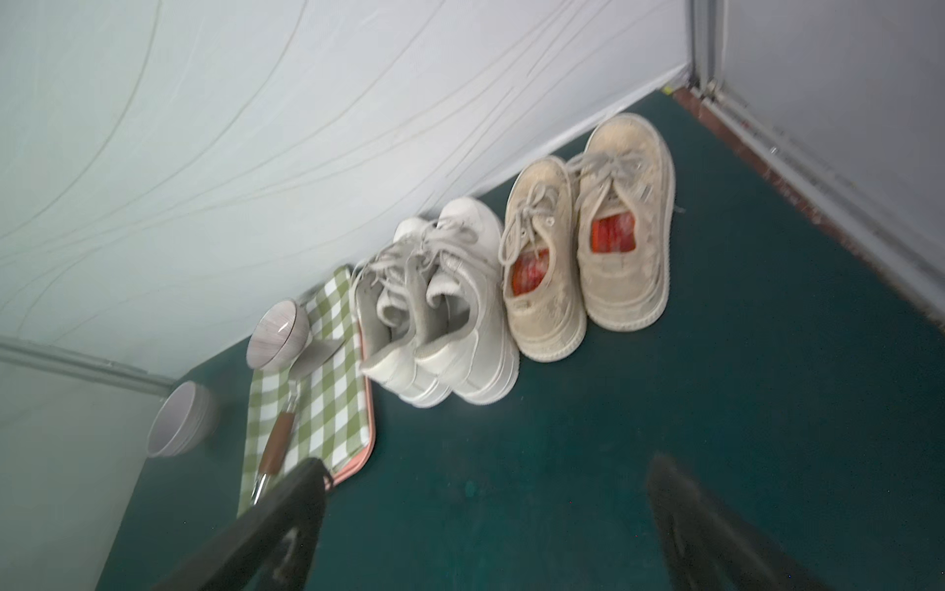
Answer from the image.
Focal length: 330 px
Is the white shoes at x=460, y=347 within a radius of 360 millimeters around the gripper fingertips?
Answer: Yep.
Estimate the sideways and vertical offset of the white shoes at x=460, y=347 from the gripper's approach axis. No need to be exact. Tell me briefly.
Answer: You'd move 16 millimeters to the left and 88 millimeters down.
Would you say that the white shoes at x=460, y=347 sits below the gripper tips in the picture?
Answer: Nope.
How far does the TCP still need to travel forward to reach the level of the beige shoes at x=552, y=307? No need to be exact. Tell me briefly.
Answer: Around 210 millimeters to go.
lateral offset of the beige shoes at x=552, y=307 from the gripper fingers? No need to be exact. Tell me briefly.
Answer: Just about 69 millimeters to the right.
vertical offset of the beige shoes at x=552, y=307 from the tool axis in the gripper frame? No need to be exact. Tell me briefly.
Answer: Move the gripper 63 millimeters down.
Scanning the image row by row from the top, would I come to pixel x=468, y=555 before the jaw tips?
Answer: Nope.
